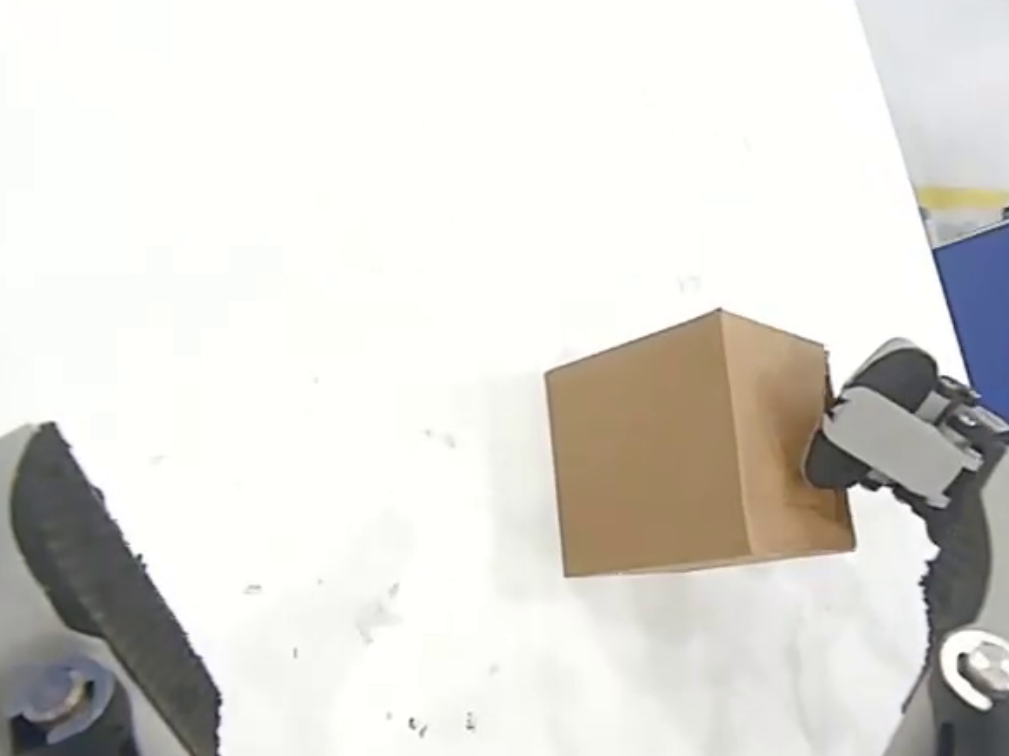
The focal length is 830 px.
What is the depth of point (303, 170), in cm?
26.0
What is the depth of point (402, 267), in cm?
28.2
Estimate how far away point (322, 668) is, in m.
0.229
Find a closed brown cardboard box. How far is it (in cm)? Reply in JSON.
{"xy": [687, 452], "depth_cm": 27.8}
